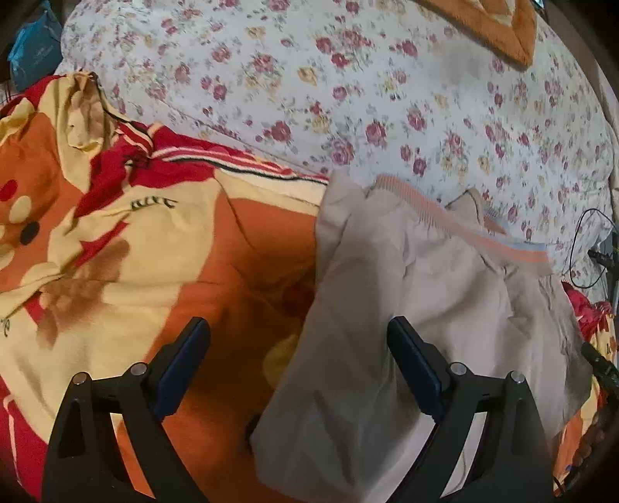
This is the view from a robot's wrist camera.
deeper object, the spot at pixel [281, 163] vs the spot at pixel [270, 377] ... The spot at pixel [281, 163].
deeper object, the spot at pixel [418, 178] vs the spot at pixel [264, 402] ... The spot at pixel [418, 178].
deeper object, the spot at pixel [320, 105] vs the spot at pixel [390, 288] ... The spot at pixel [320, 105].
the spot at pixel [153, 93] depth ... 225 mm.
